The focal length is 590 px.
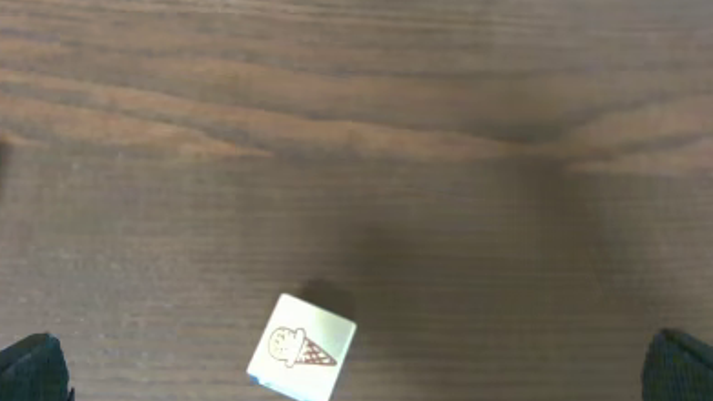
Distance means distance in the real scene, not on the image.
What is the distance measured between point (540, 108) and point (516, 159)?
1.31 inches

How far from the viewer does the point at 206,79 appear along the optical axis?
11.04 inches

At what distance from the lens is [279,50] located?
29.1 cm

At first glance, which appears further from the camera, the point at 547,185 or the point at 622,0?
the point at 622,0

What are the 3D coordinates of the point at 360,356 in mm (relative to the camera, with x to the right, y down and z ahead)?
(1, 62, 242)

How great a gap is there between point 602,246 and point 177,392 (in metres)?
0.192

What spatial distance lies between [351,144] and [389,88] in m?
0.038

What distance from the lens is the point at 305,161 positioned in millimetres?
270

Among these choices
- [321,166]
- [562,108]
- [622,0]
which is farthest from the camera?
[622,0]

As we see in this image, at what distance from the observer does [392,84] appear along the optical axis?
291 millimetres

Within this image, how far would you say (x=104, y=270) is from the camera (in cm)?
24.3

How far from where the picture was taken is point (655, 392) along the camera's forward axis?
0.298ft

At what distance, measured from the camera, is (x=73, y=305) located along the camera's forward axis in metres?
0.236

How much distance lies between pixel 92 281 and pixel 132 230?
1.01 inches

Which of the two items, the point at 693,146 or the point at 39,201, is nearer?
the point at 39,201

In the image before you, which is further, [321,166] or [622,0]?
[622,0]

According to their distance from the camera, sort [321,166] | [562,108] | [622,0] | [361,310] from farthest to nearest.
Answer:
1. [622,0]
2. [562,108]
3. [321,166]
4. [361,310]

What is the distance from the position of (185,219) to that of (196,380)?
2.60 inches

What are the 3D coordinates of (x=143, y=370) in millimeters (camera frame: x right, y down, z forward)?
(-82, 65, 230)

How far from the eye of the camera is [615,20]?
32.3 cm

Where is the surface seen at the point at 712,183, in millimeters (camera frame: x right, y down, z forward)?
(174, -9, 291)

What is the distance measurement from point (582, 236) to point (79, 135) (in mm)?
233

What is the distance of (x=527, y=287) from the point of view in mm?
261
